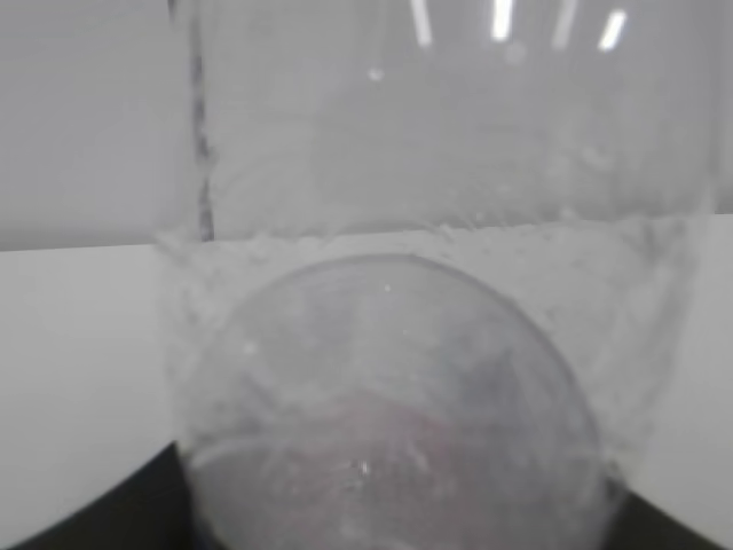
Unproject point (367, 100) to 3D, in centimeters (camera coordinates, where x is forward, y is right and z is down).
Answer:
(32.9, 0.0, -9.1)

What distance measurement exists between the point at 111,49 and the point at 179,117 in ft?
0.147

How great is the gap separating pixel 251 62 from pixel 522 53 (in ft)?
0.521

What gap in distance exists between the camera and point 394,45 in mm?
321

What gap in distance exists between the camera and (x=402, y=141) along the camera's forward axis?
1.117ft

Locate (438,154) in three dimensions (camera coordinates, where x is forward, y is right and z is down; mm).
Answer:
(347, 44, -63)

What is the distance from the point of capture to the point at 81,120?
0.992 ft

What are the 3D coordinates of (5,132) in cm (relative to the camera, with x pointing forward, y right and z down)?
(29.8, -19.0, -6.5)

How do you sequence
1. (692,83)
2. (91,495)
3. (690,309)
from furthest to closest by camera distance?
(692,83) → (690,309) → (91,495)

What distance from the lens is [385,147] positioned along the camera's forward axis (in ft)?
1.113

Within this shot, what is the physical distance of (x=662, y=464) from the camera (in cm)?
21.9

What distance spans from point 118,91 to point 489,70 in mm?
208

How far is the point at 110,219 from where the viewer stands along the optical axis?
0.335 meters

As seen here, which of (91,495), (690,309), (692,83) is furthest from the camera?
(692,83)

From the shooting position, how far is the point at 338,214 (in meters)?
0.341

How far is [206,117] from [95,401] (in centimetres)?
16.0

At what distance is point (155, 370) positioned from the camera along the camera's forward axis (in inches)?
9.80

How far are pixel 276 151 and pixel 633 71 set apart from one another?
0.226 m

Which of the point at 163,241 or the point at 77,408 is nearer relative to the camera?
the point at 77,408

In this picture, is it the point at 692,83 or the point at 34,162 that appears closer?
the point at 34,162

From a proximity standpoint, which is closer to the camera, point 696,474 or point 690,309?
point 696,474

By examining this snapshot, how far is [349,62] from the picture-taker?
0.319 metres

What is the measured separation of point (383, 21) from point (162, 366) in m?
0.215
